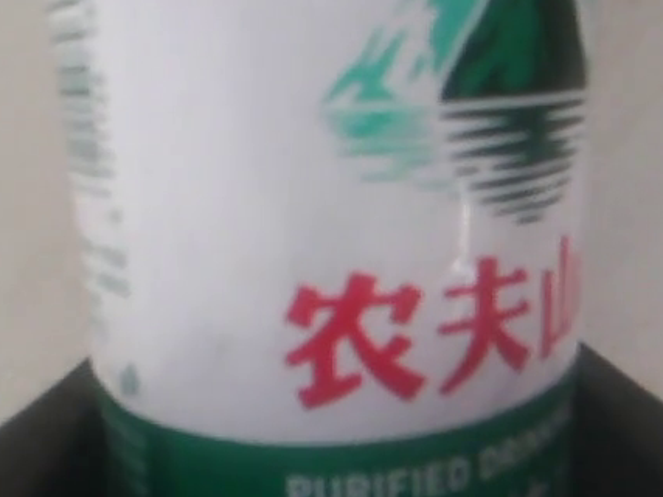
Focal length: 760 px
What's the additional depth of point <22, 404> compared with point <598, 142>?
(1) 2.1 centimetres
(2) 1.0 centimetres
(1) 2.1 centimetres
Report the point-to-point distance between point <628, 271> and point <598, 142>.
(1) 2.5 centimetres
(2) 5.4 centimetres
(1) 2.5 centimetres
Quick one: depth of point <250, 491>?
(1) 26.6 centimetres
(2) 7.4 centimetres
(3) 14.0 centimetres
(2) 7.4 centimetres
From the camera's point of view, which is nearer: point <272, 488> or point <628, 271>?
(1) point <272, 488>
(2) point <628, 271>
(1) point <272, 488>
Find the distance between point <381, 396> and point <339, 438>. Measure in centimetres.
0.6 centimetres.
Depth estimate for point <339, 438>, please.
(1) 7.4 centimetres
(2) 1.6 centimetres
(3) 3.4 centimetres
(1) 7.4 centimetres
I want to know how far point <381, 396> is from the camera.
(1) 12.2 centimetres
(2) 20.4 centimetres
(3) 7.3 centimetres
(3) 7.3 centimetres
